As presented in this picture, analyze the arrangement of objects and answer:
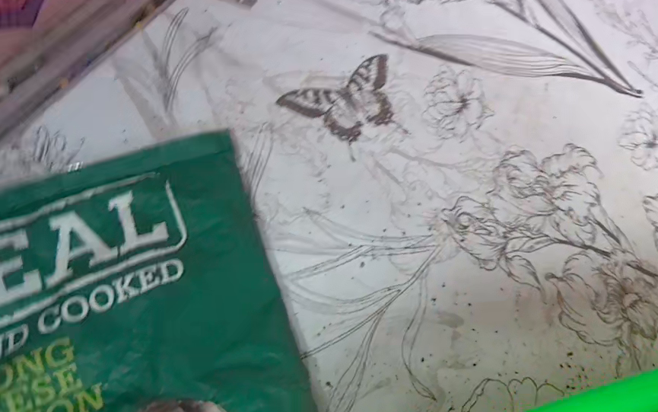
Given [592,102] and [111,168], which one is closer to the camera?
[111,168]

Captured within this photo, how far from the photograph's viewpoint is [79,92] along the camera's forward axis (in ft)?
1.199

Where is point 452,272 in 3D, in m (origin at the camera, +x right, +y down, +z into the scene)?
(0.083, 0.042, 0.339)

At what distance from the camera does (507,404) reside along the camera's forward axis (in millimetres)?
311

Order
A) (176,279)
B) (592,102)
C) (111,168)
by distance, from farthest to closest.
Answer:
1. (592,102)
2. (111,168)
3. (176,279)

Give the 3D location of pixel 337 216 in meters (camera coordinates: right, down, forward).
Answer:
(0.008, 0.006, 0.347)

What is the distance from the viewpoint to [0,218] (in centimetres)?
32.3

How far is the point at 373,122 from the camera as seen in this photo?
37.3 centimetres

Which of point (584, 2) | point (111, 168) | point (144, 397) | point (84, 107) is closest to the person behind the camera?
point (144, 397)

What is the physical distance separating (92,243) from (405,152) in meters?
0.191

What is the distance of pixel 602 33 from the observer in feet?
1.380

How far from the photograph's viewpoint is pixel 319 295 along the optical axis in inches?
12.99

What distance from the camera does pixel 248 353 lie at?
0.976 ft

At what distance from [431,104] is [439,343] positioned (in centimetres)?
16.5

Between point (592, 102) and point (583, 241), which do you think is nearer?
point (583, 241)

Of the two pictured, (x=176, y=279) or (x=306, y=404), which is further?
(x=176, y=279)

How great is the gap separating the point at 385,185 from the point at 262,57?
0.123m

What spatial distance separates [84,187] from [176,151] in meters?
0.050

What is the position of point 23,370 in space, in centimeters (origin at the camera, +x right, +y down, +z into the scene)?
(-13.9, 7.3, 29.4)

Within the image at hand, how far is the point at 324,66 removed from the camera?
1.267ft

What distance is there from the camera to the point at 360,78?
0.385m

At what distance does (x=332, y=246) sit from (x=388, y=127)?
9.3cm

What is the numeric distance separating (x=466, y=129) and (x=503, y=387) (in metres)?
0.175
